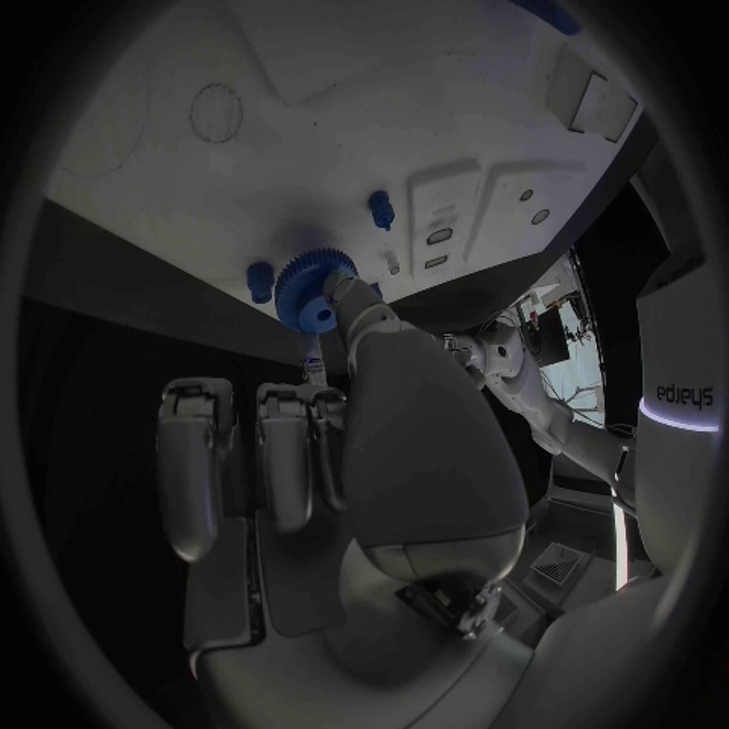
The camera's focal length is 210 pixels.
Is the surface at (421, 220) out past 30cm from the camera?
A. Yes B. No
B. No
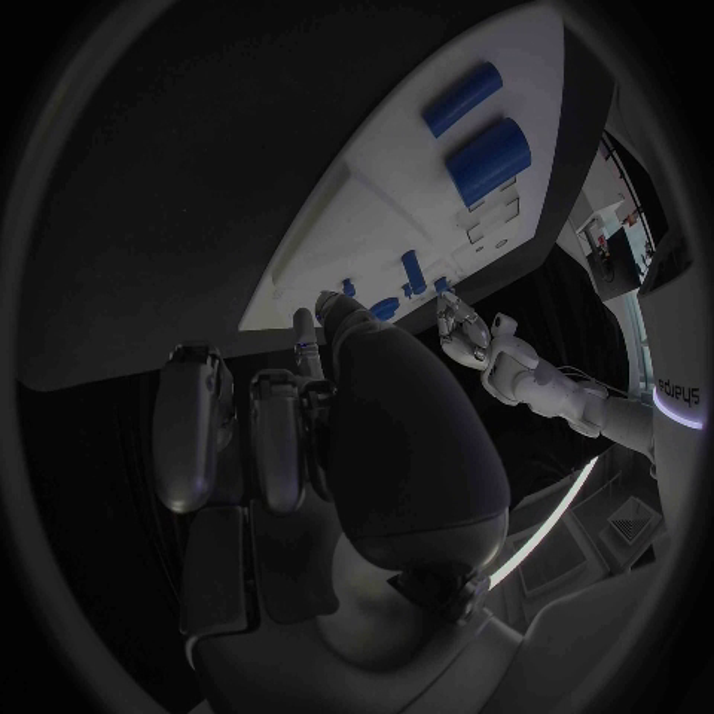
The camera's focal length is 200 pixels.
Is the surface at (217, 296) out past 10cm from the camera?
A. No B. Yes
B. Yes
